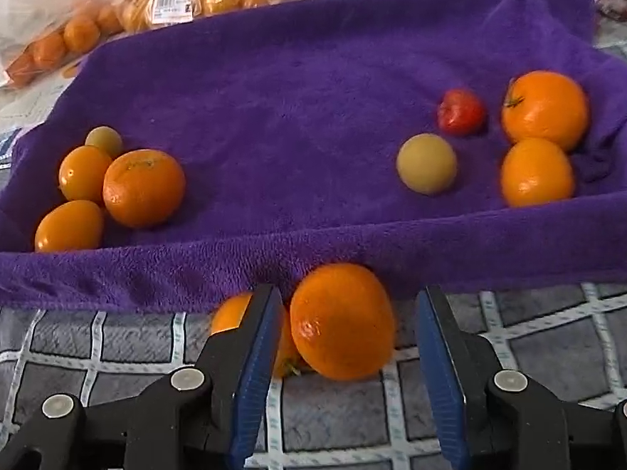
The small red fruit width? Answer in meters. -> 0.025 m or so.
Please determine how far apart the purple terry towel seen at (285, 110) and the small red fruit seen at (463, 114) are. Answer in meters. -> My estimate is 0.102 m.
Who is nearer to the camera, the small red fruit or the purple terry towel seen at (285, 110)? -> Pretty sure it's the small red fruit.
